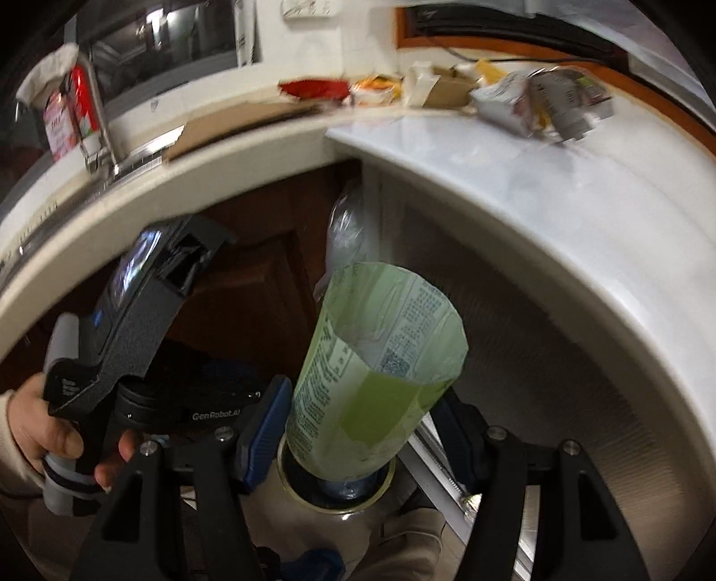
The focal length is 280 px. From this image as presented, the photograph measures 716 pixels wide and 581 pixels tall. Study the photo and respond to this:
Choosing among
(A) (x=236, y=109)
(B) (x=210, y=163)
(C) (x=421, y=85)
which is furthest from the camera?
(A) (x=236, y=109)

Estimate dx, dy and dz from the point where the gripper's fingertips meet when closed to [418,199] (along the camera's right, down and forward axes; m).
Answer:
(0.040, -0.111, 0.046)

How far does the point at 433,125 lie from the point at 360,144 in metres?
0.084

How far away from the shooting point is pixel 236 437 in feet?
0.237

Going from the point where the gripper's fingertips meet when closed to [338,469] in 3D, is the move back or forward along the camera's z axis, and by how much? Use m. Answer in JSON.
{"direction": "back", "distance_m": 0.026}

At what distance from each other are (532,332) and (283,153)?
0.698ft

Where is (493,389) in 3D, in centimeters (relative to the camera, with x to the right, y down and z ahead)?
(11.2, 6.9, 20.0)

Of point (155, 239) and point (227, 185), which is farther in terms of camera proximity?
point (227, 185)

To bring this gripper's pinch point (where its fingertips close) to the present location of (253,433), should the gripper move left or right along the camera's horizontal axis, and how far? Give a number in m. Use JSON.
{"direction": "left", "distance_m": 0.034}

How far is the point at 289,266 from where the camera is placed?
29.2 cm

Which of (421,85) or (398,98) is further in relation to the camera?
(398,98)

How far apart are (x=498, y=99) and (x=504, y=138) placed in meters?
0.044

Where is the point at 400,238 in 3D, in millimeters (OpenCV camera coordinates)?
(35, -58, 226)

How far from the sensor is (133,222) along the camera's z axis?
0.146 meters

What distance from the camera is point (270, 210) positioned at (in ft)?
0.749

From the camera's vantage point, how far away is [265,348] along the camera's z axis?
361 millimetres

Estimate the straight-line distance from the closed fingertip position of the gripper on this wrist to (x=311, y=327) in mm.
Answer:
264

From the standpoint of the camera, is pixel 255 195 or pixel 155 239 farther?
pixel 255 195

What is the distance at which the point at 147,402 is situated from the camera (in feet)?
0.263

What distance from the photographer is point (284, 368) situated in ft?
1.369

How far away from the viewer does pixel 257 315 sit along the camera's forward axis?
1.029 feet

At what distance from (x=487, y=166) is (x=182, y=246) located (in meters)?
0.158

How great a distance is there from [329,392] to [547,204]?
0.124m

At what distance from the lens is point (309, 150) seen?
0.193 m

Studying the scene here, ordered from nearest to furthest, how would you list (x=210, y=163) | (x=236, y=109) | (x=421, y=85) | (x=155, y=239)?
1. (x=155, y=239)
2. (x=210, y=163)
3. (x=421, y=85)
4. (x=236, y=109)

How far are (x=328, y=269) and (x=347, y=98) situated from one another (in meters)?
0.205

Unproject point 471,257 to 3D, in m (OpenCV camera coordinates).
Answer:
(0.071, -0.031, 0.159)
